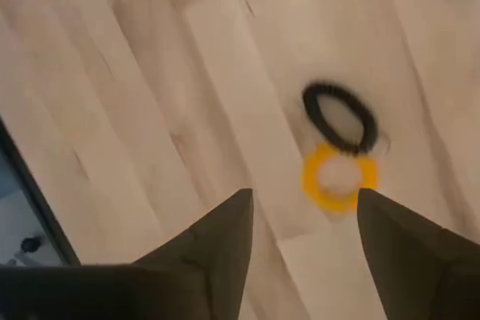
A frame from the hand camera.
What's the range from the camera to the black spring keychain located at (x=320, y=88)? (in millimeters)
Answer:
212 mm.
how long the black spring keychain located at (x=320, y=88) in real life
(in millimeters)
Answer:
61 mm.
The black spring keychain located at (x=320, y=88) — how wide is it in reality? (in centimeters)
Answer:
3.4 cm.
